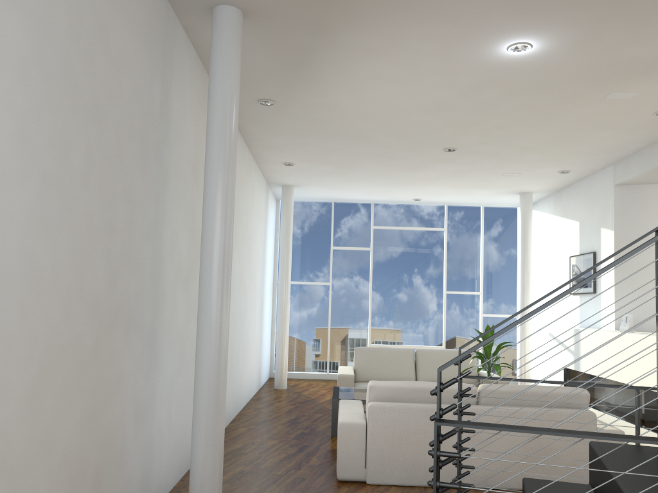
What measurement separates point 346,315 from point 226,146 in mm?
5263

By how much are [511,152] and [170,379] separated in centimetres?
363

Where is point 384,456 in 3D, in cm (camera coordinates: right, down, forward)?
(31, 109, 318)

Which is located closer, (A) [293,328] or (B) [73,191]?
(B) [73,191]

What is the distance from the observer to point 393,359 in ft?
19.4

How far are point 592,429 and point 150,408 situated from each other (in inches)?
93.3

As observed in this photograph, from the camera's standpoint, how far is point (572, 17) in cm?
272

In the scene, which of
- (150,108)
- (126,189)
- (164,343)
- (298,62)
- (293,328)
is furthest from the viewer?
(293,328)

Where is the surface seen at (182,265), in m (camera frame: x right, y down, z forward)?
(-0.79, 0.02, 3.08)

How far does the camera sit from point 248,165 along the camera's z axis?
525 cm

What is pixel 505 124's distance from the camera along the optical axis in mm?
4335

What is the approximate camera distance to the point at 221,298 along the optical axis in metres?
2.62

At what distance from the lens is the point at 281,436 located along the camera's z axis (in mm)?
4280

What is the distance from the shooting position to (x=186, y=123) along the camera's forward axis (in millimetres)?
3079

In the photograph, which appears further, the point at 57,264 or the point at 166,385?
the point at 166,385

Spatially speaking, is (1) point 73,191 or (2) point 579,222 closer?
(1) point 73,191

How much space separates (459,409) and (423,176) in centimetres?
411

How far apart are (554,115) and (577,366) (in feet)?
8.07

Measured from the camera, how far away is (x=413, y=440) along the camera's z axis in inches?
125

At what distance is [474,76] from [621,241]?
2759 mm

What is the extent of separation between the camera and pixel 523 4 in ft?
8.60

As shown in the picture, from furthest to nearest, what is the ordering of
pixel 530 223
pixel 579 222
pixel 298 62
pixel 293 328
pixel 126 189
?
pixel 293 328 > pixel 530 223 > pixel 579 222 > pixel 298 62 > pixel 126 189

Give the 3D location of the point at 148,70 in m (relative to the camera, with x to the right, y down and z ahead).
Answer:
(-0.77, -0.82, 2.44)
